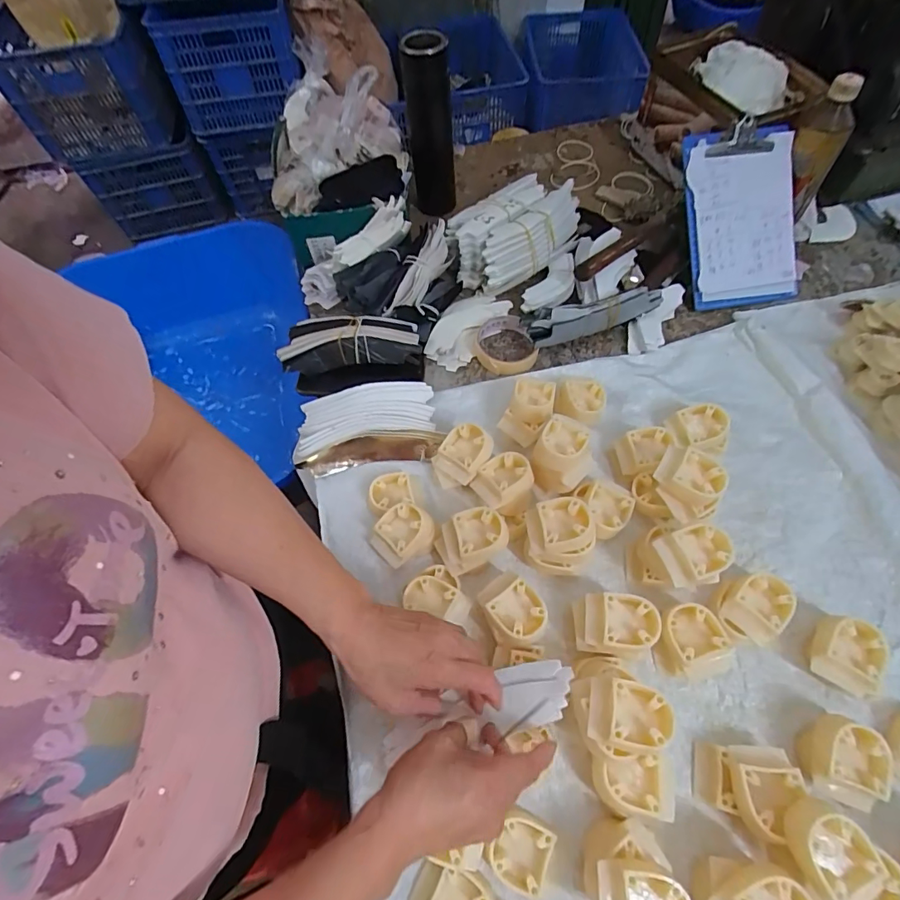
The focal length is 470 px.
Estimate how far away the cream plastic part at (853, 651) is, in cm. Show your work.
Edge pixels: (810, 640), (886, 668)
Actual size: about 7.4 cm
Size in the image = sqrt((886 - 810)^2 + (668 - 640)^2) = 81 px
Depth = focal length * actual size / size in the image = 470 * 7.4 / 81 = 42.9 cm
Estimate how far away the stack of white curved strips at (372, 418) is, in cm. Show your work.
Edge pixels: (298, 431), (433, 396)
Actual size: about 16.7 cm
Size in the image = sqrt((433 - 298)^2 + (431 - 396)^2) = 139 px
Depth = focal length * actual size / size in the image = 470 * 16.7 / 139 = 56.5 cm
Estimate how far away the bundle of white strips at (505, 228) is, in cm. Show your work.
Edge pixels: (459, 267), (578, 201)
Actual size: about 20.1 cm
Size in the image = sqrt((578 - 459)^2 + (267 - 201)^2) = 136 px
Depth = focal length * actual size / size in the image = 470 * 20.1 / 136 = 69.5 cm
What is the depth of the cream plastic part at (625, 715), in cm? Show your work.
Edge pixels: (587, 715), (673, 715)
Actual size: about 6.8 cm
Size in the image = 673 - 587 = 86 px
Depth = focal length * actual size / size in the image = 470 * 6.8 / 86 = 37.2 cm
